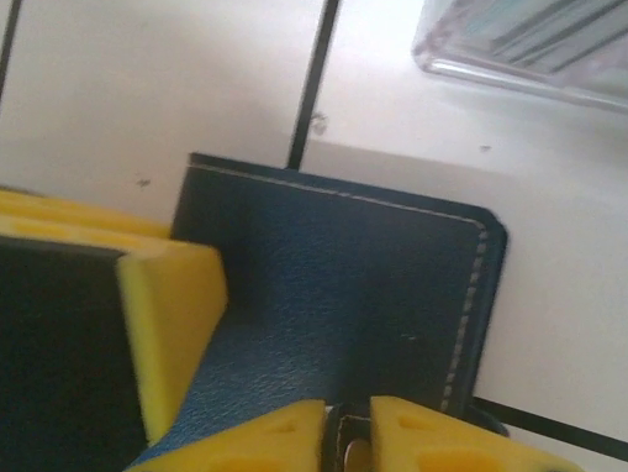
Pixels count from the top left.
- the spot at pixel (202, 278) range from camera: 10 centimeters
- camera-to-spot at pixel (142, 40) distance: 14 centimeters
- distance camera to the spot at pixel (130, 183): 14 centimeters
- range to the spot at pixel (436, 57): 11 centimeters
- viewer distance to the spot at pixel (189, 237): 12 centimeters
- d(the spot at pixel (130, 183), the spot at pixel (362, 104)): 7 centimeters
